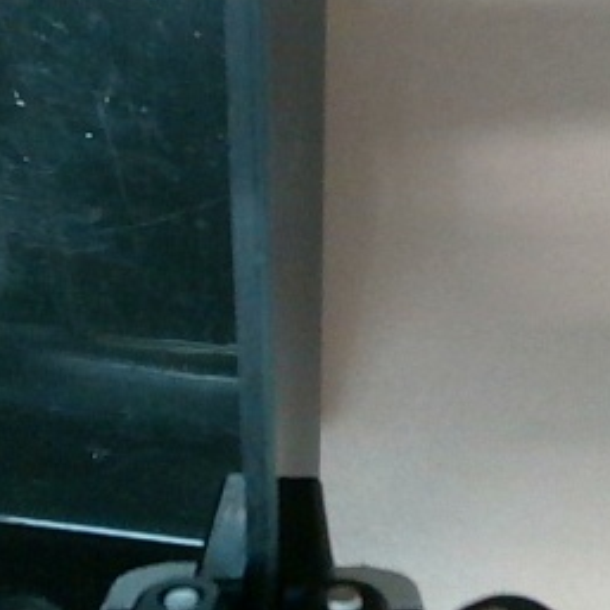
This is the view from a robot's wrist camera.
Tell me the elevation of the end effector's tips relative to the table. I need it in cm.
7.8
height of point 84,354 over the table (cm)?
1.6
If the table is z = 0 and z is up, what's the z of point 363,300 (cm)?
0.0
